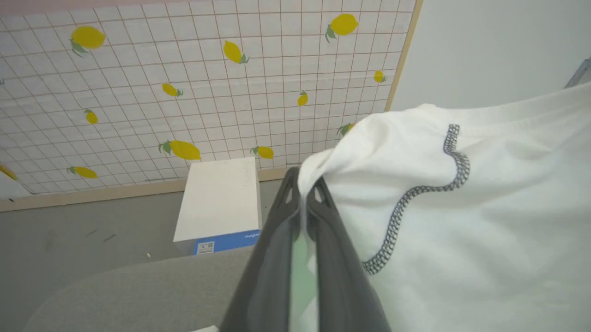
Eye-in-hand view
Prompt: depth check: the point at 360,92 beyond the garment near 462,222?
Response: yes

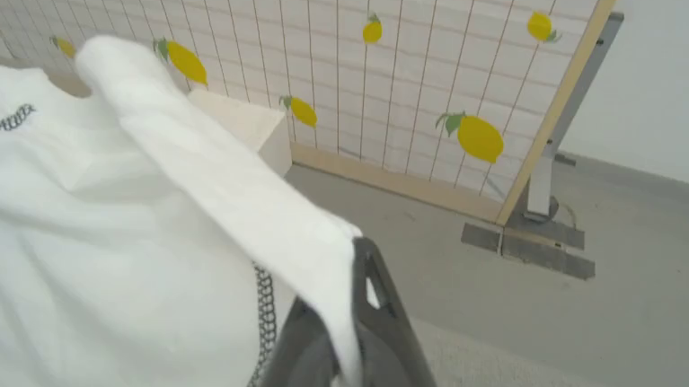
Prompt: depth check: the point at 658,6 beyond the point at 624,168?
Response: no

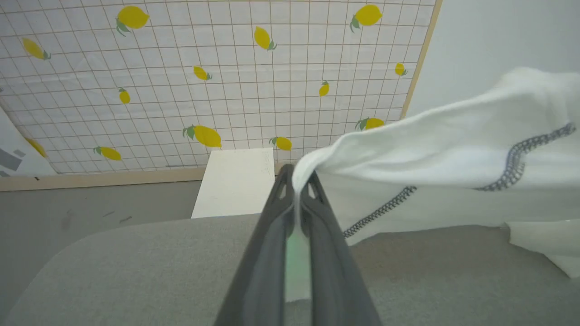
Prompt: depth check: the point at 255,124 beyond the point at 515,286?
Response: yes

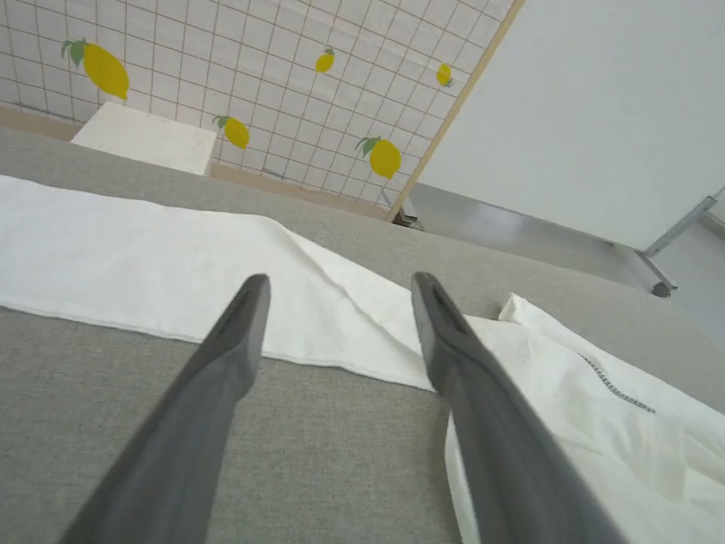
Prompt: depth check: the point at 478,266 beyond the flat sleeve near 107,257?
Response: yes

